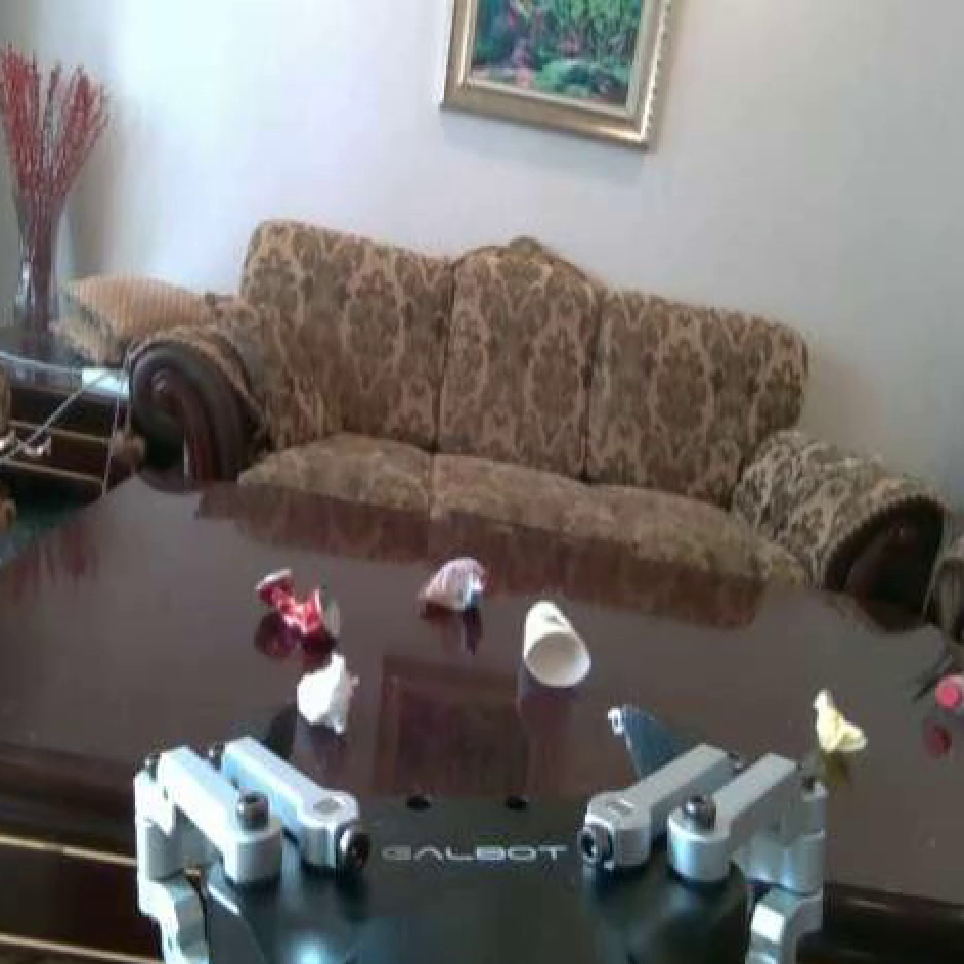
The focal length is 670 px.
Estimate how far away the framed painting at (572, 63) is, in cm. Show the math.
Actual size ~ 80.3 cm
Edges: (451, 50), (663, 74)
Size in pixels = sqrt((663 - 451)**2 + (74 - 50)**2) = 213 px
Distance from the camera = focal length * actual size / size in pixels = 670 * 80.3 / 213 = 252.6 cm
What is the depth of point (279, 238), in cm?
237.1
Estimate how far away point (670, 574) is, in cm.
139.4
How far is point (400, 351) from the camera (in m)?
2.38
